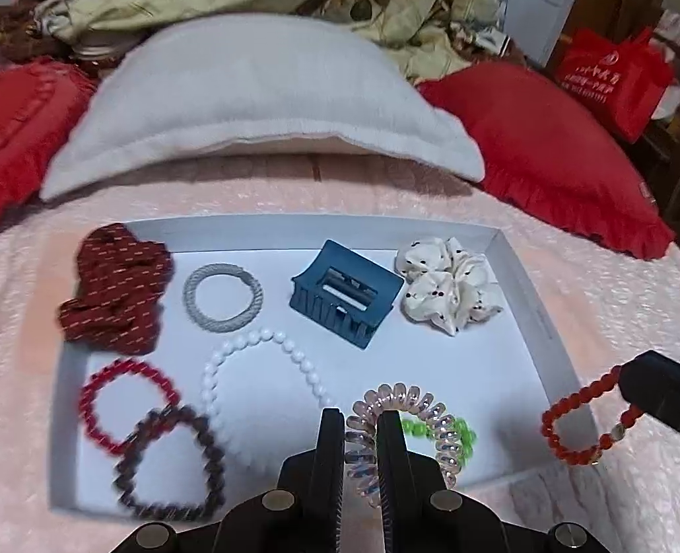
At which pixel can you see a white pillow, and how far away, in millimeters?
(257,94), 329 millimeters

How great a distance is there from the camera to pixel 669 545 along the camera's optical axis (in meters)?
0.190

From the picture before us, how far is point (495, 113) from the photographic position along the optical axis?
463mm

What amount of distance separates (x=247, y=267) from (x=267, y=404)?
11.2 centimetres

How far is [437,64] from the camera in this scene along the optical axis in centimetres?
82.0

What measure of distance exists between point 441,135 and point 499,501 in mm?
317

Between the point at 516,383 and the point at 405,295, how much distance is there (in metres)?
0.107

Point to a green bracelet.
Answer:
(462, 434)

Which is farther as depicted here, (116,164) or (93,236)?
(116,164)

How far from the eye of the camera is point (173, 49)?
1.156 ft

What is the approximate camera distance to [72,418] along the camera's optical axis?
194mm

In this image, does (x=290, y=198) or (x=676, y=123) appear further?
(x=676, y=123)

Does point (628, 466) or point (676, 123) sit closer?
point (628, 466)

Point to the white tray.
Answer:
[528, 305]

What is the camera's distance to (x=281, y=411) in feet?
0.766

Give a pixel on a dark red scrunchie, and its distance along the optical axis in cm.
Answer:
[119,292], 22.8 cm

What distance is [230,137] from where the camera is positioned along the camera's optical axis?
324 mm

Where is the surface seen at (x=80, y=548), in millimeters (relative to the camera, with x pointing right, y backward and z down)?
(-147, -152, 143)

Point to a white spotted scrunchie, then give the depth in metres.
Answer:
(449, 285), 0.282 metres

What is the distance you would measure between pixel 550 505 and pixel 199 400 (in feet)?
0.787

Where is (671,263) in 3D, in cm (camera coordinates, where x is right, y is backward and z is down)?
(49.0, -45.8, -3.8)

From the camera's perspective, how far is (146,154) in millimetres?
323

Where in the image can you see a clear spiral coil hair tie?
(416, 411)
